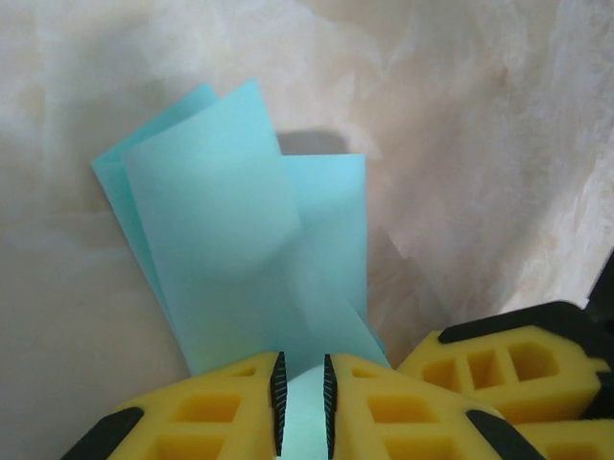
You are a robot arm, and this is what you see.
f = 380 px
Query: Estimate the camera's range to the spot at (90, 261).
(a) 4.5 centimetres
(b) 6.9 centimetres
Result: b
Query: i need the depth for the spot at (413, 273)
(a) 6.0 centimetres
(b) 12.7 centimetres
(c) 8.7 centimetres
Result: b
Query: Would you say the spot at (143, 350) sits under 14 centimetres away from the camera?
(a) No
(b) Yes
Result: b
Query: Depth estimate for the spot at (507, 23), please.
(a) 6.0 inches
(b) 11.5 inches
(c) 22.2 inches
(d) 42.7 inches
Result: a
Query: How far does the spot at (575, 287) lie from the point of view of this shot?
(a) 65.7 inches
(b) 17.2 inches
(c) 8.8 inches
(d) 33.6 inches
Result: c
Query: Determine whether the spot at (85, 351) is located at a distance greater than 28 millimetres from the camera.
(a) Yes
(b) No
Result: a
